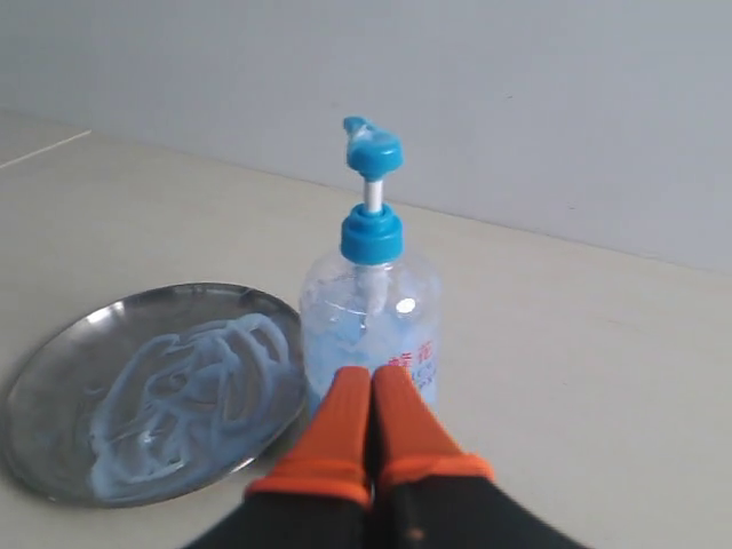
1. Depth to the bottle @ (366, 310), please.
31.8 cm from the camera.
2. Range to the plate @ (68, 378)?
About 52.0 cm from the camera.
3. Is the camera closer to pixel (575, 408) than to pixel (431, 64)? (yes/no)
yes
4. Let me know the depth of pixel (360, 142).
It's 29.0 cm away.
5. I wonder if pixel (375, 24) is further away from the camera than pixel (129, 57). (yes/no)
no
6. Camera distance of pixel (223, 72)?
Its depth is about 83.1 cm.
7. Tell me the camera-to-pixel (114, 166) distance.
Estimated at 91.8 cm.
